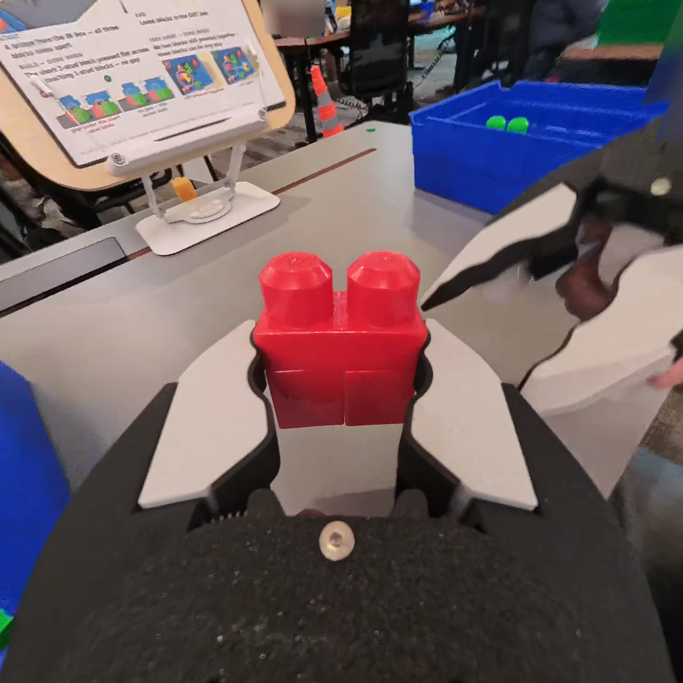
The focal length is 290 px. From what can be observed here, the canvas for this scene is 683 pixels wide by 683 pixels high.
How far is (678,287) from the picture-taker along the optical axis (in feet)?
0.33

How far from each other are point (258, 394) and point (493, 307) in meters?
0.28

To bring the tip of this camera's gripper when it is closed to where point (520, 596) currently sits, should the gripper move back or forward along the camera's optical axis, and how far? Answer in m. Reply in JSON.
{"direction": "back", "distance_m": 0.100}

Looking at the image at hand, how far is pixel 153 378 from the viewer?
28.7 centimetres

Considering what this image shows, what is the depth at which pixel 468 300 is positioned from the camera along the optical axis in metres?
0.31

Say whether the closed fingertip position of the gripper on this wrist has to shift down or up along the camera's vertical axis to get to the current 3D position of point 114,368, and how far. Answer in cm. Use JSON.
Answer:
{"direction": "down", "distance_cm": 3.7}

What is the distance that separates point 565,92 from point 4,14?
2.218 feet

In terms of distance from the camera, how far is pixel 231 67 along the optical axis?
0.38 metres

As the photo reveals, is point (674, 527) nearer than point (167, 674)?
No

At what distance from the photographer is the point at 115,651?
0.125 feet

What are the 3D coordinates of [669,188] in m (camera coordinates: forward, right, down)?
(0.115, 0.131, -0.061)

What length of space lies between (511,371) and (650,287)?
0.15 meters

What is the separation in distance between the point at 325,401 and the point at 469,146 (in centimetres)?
41.4

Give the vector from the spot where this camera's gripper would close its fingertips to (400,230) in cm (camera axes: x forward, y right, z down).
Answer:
(26.7, 8.5, -14.9)

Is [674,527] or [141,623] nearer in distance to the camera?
[141,623]

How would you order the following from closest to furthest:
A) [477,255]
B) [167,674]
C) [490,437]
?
[167,674], [490,437], [477,255]

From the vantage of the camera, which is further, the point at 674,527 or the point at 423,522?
the point at 674,527

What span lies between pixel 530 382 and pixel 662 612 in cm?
36.9

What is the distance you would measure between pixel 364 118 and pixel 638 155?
3.40 meters

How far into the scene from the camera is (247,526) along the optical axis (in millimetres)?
51

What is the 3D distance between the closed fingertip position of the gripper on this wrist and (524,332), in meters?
0.22

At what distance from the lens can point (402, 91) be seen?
291.3 centimetres

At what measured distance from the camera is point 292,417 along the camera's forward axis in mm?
128

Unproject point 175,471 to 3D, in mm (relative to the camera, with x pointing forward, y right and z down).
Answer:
(64, -37, 29)

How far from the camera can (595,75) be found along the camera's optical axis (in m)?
1.21

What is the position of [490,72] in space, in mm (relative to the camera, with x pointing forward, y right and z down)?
(3230, 1674, -3029)

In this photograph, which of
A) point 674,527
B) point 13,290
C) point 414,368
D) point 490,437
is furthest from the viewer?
point 13,290
